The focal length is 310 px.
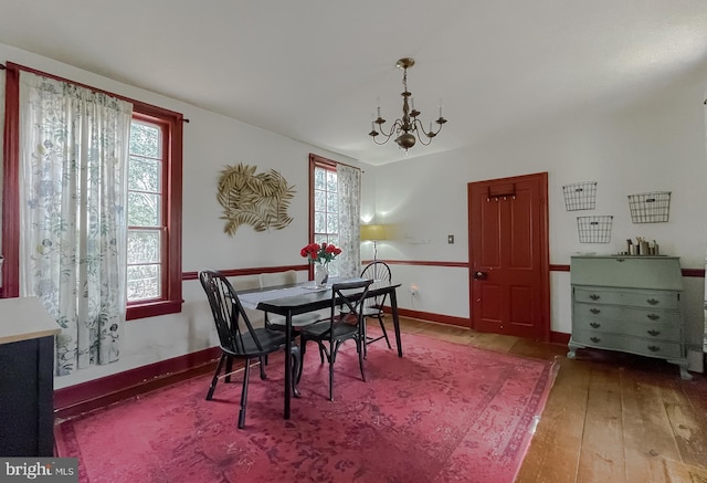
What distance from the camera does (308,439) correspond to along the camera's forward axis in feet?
5.92

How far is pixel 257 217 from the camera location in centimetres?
347

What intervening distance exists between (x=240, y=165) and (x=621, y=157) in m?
4.02

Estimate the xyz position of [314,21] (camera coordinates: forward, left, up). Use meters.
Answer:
(1.84, 0.24, 1.33)

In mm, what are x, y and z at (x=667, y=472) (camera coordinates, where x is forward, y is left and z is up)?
(1533, -1580, -1160)

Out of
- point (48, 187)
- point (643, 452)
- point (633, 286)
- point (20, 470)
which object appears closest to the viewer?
point (20, 470)

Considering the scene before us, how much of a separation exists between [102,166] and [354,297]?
2.20 meters

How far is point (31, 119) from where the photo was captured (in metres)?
2.07

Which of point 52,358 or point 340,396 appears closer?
point 52,358

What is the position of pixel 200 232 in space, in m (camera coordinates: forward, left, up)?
(3.00, 1.51, 0.09)

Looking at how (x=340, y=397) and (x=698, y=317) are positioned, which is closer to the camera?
(x=340, y=397)

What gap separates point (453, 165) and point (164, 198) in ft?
11.9

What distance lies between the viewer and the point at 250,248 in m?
3.41

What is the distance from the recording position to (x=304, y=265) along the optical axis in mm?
3996

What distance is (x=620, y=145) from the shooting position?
3188 millimetres

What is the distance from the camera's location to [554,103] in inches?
115

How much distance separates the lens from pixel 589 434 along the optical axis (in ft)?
6.06

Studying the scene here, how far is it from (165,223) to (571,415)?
11.7 feet

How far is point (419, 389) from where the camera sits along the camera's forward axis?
2.42 meters

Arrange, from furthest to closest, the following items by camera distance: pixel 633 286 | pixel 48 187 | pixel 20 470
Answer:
1. pixel 633 286
2. pixel 48 187
3. pixel 20 470

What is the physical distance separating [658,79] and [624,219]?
1319mm

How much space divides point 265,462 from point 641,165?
4153 millimetres

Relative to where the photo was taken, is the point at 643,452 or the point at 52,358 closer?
the point at 52,358
